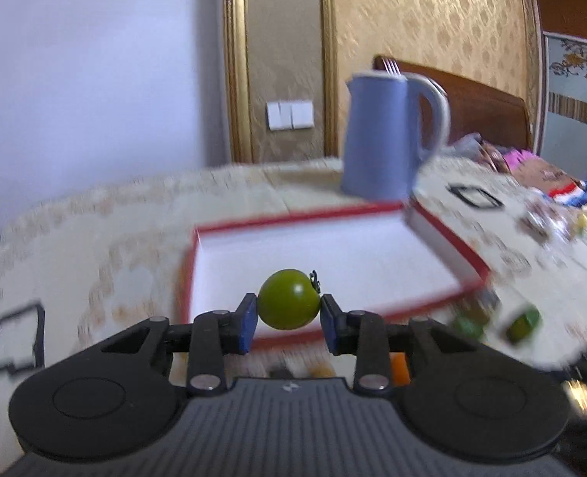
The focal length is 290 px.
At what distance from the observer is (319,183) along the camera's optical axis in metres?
0.582

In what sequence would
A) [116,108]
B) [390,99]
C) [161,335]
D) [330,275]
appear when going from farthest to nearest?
[116,108] > [390,99] > [330,275] > [161,335]

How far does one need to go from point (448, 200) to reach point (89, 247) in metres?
0.655

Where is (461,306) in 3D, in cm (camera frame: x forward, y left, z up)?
(26.2, -17.9, -7.3)

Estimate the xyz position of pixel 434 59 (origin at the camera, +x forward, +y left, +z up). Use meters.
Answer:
(1.136, -0.733, 0.916)

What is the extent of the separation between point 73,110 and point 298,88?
0.788 meters

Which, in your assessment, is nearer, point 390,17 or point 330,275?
point 330,275

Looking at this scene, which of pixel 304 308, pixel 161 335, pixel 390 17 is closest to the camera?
pixel 161 335

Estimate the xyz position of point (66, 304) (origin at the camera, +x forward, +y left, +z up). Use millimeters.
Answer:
(264, 278, -84)

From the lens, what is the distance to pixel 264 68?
0.821 meters

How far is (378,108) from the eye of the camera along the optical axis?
1.420 feet

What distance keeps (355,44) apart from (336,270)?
1044 millimetres

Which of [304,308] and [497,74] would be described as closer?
[304,308]

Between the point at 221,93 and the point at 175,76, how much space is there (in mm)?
170

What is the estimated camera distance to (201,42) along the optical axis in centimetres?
76.3

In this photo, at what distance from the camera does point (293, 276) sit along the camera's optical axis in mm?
141

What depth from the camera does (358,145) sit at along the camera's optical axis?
0.482 metres

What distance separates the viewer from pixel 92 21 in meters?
0.553

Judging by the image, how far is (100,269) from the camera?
0.329 meters

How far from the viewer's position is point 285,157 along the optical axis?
39.32 inches

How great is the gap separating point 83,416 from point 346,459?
0.054 metres

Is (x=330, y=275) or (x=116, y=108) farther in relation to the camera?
(x=116, y=108)

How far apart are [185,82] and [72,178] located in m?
0.515
